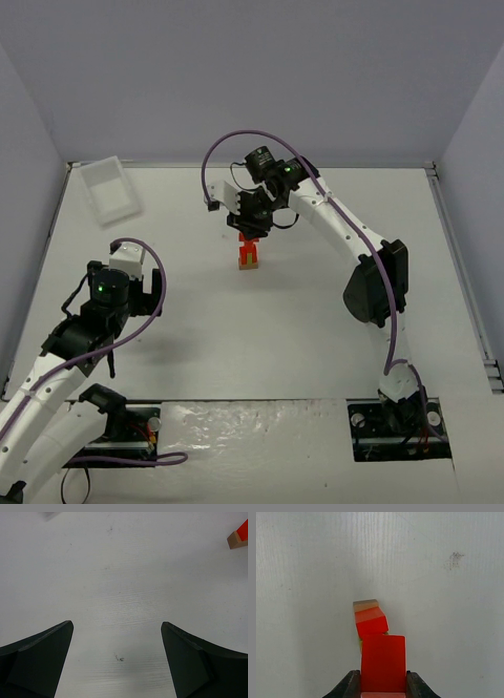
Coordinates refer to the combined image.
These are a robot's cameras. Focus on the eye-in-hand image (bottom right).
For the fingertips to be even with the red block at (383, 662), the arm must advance 0.6 cm.
